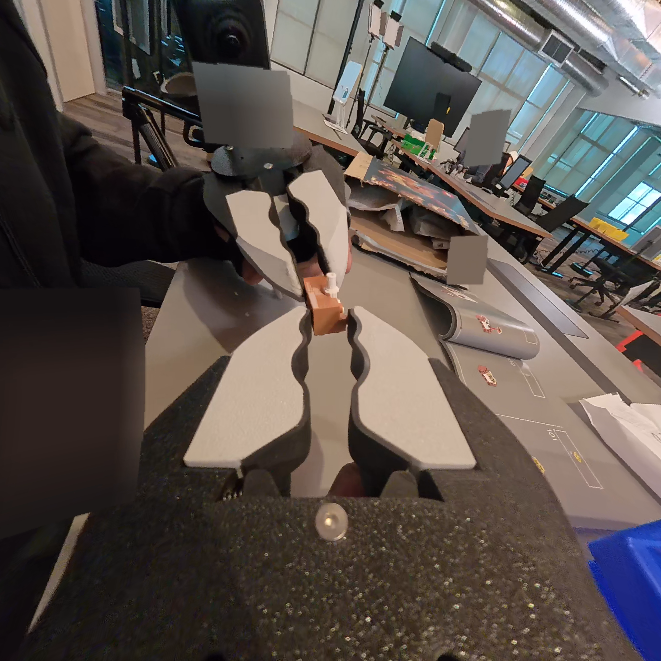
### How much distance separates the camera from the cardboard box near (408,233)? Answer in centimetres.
58 cm

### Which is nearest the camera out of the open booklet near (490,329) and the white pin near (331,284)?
the white pin

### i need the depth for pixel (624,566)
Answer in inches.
6 in

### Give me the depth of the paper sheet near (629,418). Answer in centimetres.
32 cm

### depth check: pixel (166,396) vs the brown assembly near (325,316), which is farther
pixel (166,396)

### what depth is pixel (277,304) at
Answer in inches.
11 in

